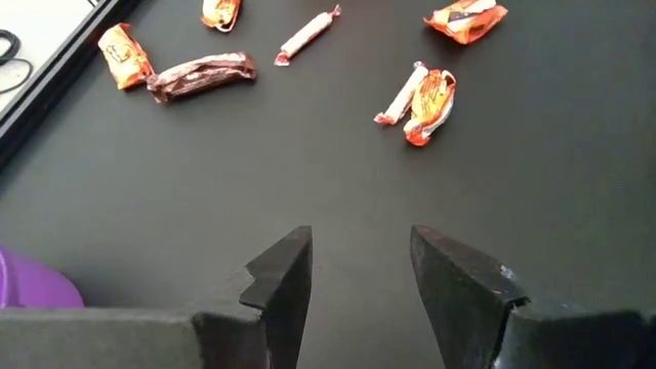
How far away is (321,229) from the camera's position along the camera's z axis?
25.6 cm

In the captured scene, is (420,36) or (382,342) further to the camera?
(420,36)

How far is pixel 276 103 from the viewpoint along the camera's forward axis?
12.13 inches

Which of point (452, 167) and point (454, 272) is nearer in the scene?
point (454, 272)

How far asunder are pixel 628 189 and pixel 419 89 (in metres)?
0.182

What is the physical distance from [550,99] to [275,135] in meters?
0.250

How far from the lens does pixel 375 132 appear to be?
0.952 feet

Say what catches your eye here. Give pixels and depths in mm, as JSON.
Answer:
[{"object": "purple bucket", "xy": [37, 287], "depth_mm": 192}]

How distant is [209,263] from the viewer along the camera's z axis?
24.8 centimetres

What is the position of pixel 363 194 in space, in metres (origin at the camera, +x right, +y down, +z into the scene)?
(0.026, 0.005, 0.267)

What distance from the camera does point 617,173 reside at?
0.869ft

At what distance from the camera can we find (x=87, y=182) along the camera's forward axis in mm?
281

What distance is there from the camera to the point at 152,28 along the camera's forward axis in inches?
14.10

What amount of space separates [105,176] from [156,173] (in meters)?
0.045

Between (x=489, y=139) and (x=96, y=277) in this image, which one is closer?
(x=96, y=277)

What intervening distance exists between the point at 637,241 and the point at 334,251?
22.3cm

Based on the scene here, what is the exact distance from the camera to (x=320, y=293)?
0.236 metres

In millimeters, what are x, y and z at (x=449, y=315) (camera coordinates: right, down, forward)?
(28, 30, 79)
